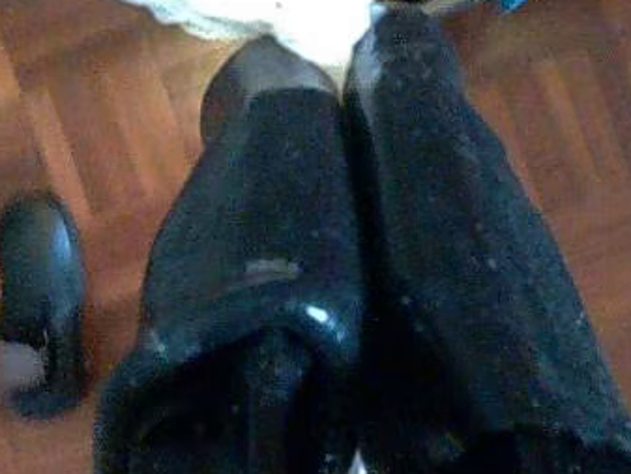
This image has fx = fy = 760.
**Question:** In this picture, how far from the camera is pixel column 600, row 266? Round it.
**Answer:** approx. 67 cm

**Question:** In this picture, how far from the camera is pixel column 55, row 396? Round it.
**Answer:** approx. 67 cm

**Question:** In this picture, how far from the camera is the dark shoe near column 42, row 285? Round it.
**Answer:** approx. 65 cm

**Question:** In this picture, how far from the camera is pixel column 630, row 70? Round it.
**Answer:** approx. 64 cm

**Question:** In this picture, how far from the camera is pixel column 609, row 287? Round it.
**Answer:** approx. 67 cm

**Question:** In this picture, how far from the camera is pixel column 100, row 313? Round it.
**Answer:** approx. 68 cm

